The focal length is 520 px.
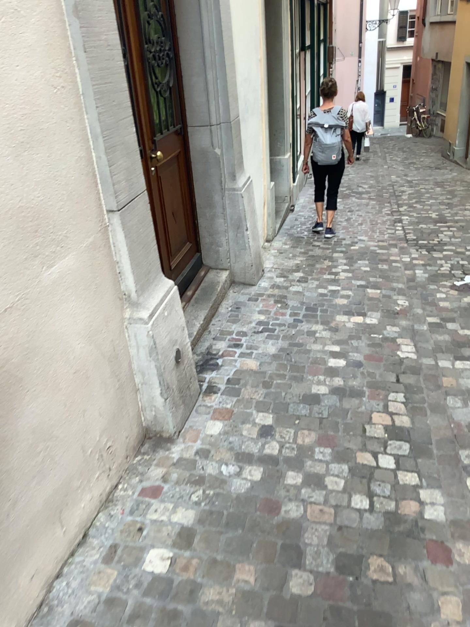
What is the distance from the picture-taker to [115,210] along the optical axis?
203 centimetres

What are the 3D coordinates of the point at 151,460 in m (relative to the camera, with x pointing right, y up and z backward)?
(-0.36, -0.68, -2.30)

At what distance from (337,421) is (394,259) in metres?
2.71

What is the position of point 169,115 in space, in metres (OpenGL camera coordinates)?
(-0.44, 1.29, -3.49)

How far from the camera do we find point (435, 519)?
1.94 metres

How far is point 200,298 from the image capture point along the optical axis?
3.73 metres

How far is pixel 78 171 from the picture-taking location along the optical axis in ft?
5.89

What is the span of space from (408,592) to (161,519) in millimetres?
898

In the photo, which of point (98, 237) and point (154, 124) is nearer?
point (98, 237)

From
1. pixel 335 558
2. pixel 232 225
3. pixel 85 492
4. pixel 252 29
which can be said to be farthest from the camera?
pixel 252 29

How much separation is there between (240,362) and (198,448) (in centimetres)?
81

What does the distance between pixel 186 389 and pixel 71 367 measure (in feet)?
2.78

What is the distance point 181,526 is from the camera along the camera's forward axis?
1.93m

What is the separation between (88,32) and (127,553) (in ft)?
5.96

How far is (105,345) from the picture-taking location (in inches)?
81.1

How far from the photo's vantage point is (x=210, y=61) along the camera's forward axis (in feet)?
11.6

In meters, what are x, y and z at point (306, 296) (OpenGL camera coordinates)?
(0.56, 0.08, -4.00)

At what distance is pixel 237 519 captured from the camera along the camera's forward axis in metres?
1.96

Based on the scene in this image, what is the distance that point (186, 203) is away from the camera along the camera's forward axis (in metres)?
3.78

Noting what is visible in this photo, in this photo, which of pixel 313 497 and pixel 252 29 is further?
pixel 252 29

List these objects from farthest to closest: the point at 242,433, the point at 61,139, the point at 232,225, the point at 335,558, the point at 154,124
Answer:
the point at 232,225 → the point at 154,124 → the point at 242,433 → the point at 335,558 → the point at 61,139

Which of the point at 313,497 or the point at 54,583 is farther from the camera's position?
the point at 313,497

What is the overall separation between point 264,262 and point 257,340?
5.08 ft
